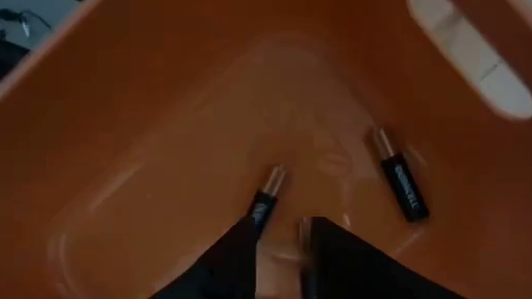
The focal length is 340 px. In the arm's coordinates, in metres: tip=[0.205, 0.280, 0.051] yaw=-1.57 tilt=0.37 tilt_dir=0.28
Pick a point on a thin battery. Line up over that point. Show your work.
Thin battery: at (263, 202)
Going straight down, the gripper lands at: (282, 215)
Offset right in the image ≈ -0.009 m
Offset up in the image ≈ 0.007 m
Image right, in the arm's axes = (cos(yaw), sin(yaw)) = (cos(-1.57), sin(-1.57)) = (0.001, -1.000)
Image up, in the arm's axes = (-sin(yaw), cos(yaw)) = (1.000, 0.001)
Move = offset right × image right + offset up × image up = -0.009 × (0.001, -1.000) + 0.007 × (1.000, 0.001) = (0.007, 0.009) m
Goal = tip + move = (0.205, 0.280) + (0.007, 0.009) = (0.212, 0.289) m
Length of the move = √(0.007² + 0.009²) = 0.011 m
Lined up to begin with (within 0.02 m)? 0.011 < 0.02, so yes
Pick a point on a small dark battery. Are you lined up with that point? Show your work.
Small dark battery: at (403, 184)
Going straight down, the gripper lands at: (282, 215)
Offset right in the image ≈ 0.052 m
Offset up in the image ≈ 0.015 m
Image right, in the arm's axes = (cos(yaw), sin(yaw)) = (cos(-1.57), sin(-1.57)) = (0.001, -1.000)
Image up, in the arm's axes = (-sin(yaw), cos(yaw)) = (1.000, 0.001)
Move = offset right × image right + offset up × image up = 0.052 × (0.001, -1.000) + 0.015 × (1.000, 0.001) = (0.015, -0.052) m
Goal = tip + move = (0.205, 0.280) + (0.015, -0.052) = (0.220, 0.228) m
Length of the move = √(0.015² + (-0.052)²) = 0.054 m
Lined up (within 0.02 m)? 0.054 ≥ 0.02, so no
